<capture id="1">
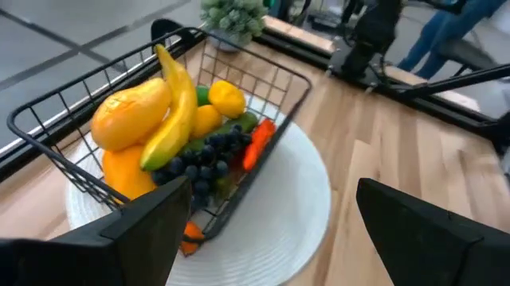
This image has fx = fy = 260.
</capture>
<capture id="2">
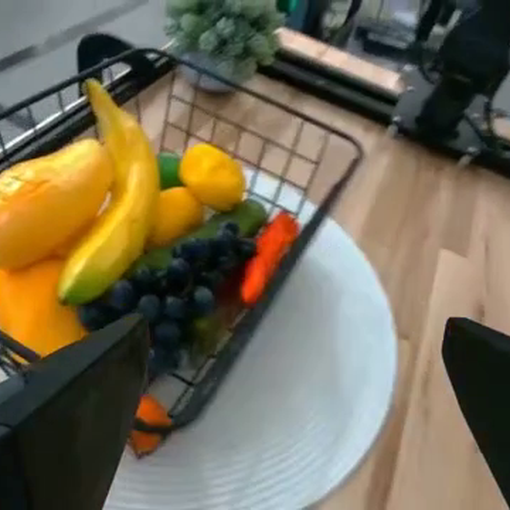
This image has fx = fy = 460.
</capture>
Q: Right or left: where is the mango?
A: left
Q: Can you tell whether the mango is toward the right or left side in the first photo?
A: left
